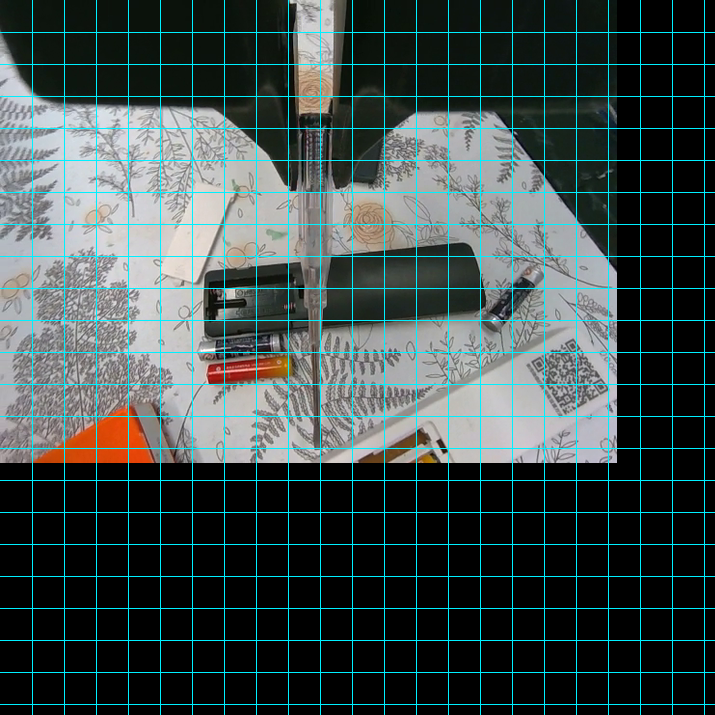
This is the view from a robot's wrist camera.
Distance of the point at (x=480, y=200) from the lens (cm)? That's 23.2 cm.
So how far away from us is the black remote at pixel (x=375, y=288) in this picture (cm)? Close to 20.1 cm.
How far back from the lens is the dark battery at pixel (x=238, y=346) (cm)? Estimated at 19.4 cm.
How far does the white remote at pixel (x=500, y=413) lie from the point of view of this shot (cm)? Roughly 17.0 cm.
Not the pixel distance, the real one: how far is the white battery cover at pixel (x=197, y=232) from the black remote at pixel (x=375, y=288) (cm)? Looks like 10.8 cm.
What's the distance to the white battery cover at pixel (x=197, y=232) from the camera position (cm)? Roughly 22.4 cm from the viewpoint.
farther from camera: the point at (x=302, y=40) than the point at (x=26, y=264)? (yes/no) Yes.
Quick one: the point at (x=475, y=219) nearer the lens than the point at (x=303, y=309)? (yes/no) No.
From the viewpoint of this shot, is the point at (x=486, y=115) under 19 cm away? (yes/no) No.
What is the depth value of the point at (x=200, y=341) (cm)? It's roughly 20.4 cm from the lens.
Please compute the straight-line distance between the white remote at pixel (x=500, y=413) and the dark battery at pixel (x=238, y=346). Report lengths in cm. About 12.7 cm.
